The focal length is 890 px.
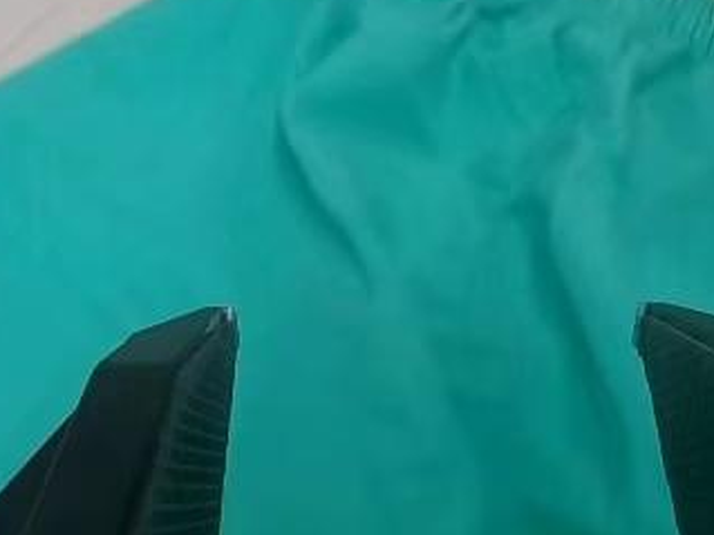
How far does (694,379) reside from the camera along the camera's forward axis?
0.287ft

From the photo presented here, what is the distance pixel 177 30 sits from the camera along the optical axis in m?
0.26

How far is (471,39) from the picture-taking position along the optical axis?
250 mm

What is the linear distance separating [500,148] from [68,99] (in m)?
0.12

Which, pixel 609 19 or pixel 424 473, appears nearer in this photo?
pixel 424 473

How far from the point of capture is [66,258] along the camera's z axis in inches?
8.29

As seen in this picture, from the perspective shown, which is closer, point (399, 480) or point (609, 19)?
point (399, 480)

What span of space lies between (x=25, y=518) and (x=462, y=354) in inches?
5.14

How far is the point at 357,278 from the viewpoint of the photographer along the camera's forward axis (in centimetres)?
20.0

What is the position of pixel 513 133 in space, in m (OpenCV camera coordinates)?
(0.041, -0.035, 0.229)

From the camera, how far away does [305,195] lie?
21.7cm

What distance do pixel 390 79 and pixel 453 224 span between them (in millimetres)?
50

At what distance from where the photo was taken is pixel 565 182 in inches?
8.33

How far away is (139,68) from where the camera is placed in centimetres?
25.3

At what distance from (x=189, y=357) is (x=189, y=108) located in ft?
0.56

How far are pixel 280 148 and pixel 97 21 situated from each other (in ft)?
0.36

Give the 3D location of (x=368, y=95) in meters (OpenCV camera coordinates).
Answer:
(0.003, -0.046, 0.233)

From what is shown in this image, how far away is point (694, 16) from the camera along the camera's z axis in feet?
0.83

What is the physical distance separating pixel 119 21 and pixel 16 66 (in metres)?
0.04

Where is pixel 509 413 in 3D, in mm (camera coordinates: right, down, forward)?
(31, 30, 178)
